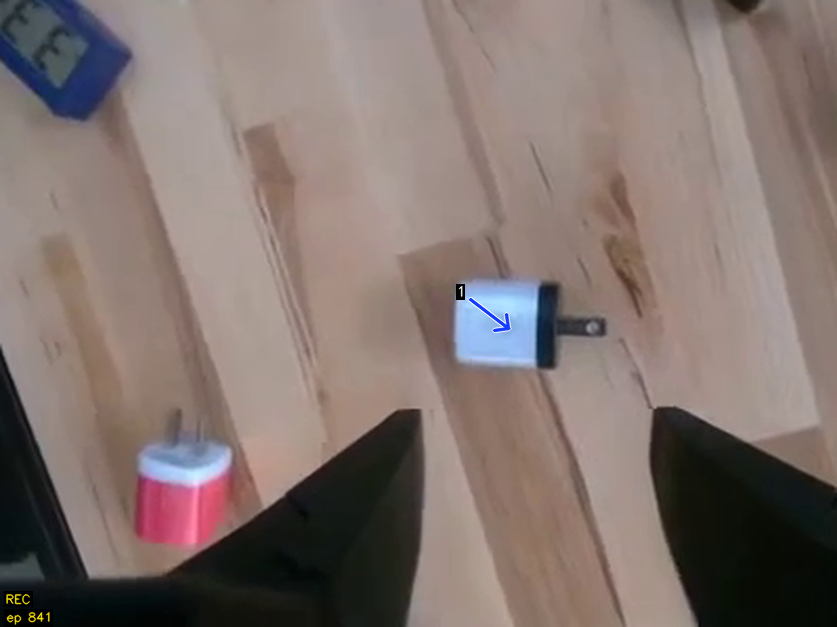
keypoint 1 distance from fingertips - 11.7 cm.
